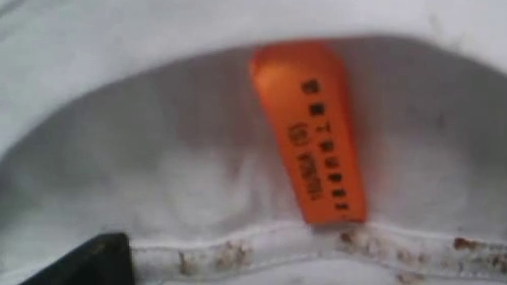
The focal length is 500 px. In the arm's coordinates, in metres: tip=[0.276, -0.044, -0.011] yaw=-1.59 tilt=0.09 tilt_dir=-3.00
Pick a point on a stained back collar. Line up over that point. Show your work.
Stained back collar: at (335, 260)
Going straight down, the gripper lands at: (329, 261)
Error right in the image ≈ 0.001 m
Error up in the image ≈ 0.000 m
Image right, in the arm's axes = (cos(yaw), sin(yaw)) = (cos(-1.59), sin(-1.59)) = (-0.019, -1.000)
Image up, in the arm's axes = (-sin(yaw), cos(yaw)) = (1.000, -0.019)
Move = error right × image right + error up × image up = 0.001 × (-0.019, -1.000) + 0.000 × (1.000, -0.019) = (0.000, -0.001) m
New position = tip + move = (0.276, -0.044) + (0.000, -0.001) = (0.276, -0.045) m
Distance to move = √(0.000² + (-0.001)²) = 0.001 m
Lined up already (within 0.02 m)? 0.001 < 0.02, so yes
